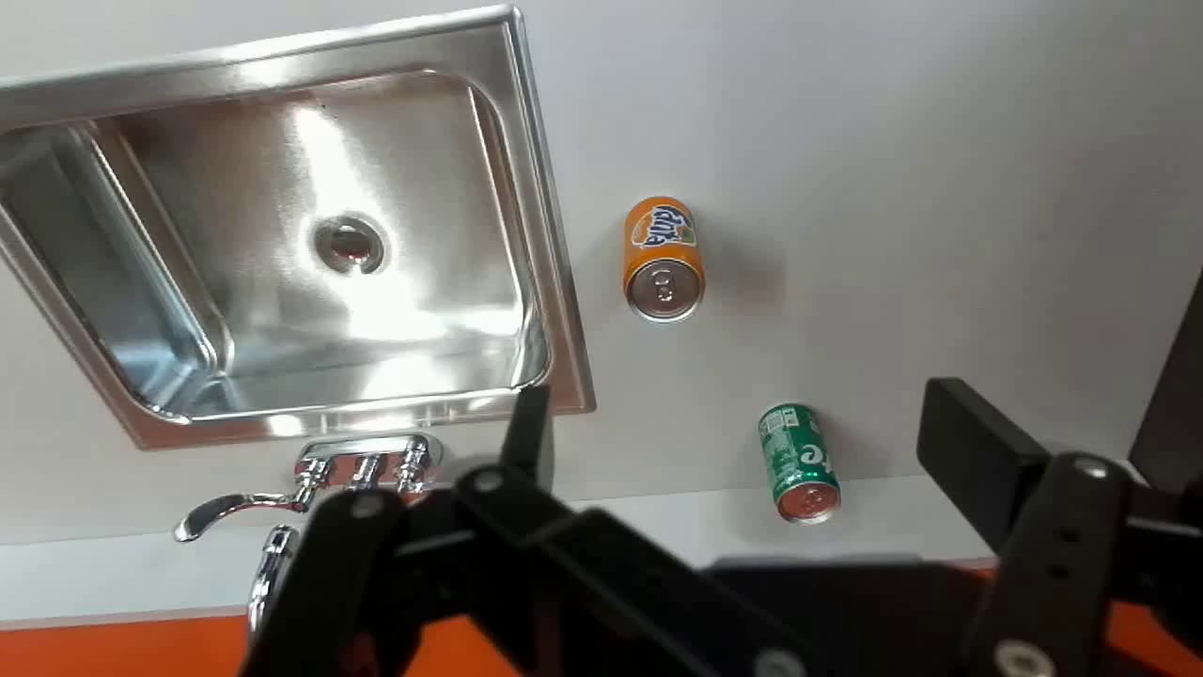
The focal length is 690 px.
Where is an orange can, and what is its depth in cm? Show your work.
Location: (663, 259)
Endpoints: (624, 259), (701, 259)
Apparent size = 701 - 624 = 77 px
Physical size ≈ 5.4 cm
Distance from the camera = focal length * physical size / apparent size = 690 * 5.4 / 77 = 48.4 cm
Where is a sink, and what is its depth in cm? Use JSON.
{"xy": [423, 208], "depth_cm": 66.7}
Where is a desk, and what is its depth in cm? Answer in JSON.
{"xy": [893, 235], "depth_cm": 55.8}
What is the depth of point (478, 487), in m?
0.114
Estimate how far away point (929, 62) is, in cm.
48.2
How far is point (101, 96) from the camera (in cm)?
50.2
